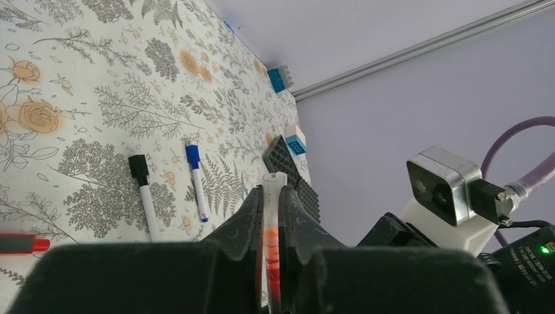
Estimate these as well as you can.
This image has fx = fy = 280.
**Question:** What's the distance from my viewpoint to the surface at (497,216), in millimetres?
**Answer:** 162 millimetres

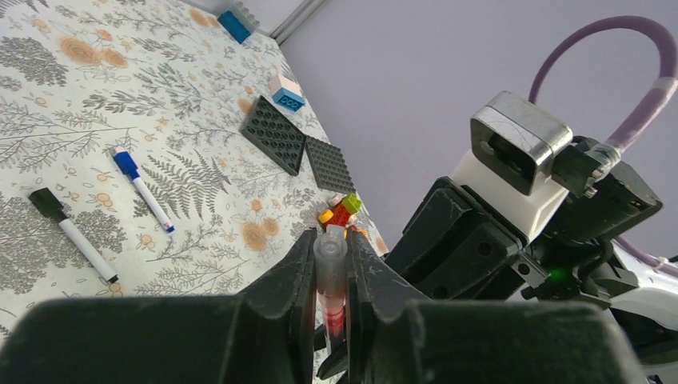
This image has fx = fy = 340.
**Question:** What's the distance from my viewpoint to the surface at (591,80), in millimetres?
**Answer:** 630 millimetres

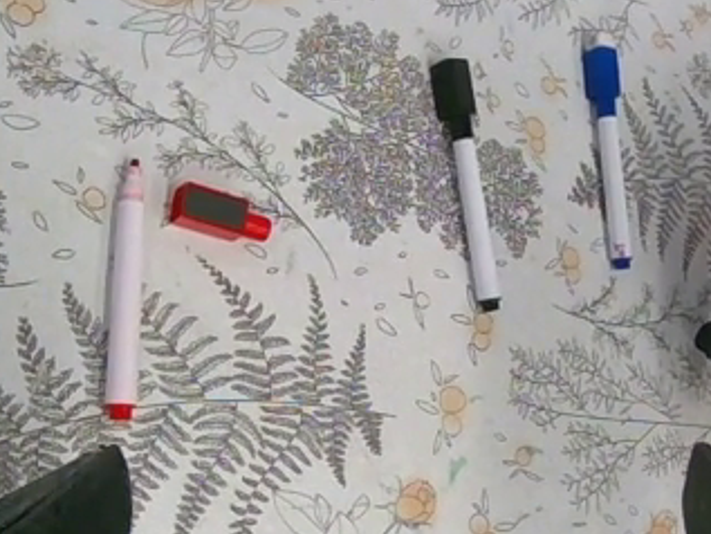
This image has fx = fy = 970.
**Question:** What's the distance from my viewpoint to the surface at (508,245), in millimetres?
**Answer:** 413 millimetres

